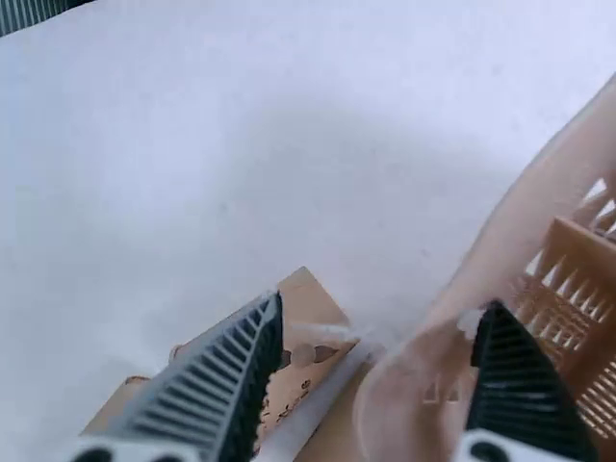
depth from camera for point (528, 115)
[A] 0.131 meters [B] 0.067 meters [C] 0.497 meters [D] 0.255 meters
[D] 0.255 meters
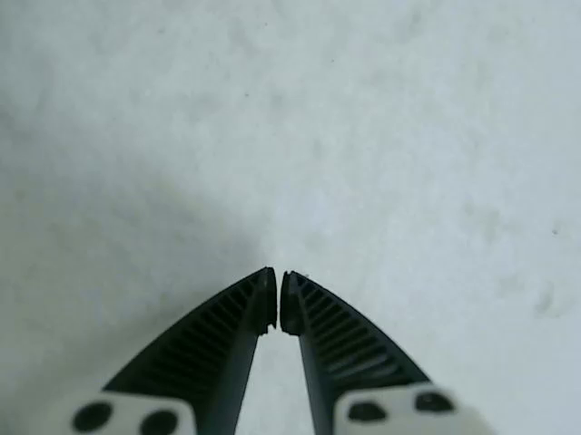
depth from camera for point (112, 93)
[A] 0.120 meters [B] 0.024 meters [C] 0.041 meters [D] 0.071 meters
[A] 0.120 meters
